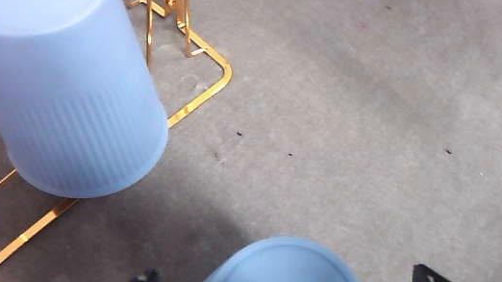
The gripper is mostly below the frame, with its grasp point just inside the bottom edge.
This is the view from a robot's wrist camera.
Straight-line range from the fingertips to the mid cup: 0.114 metres.
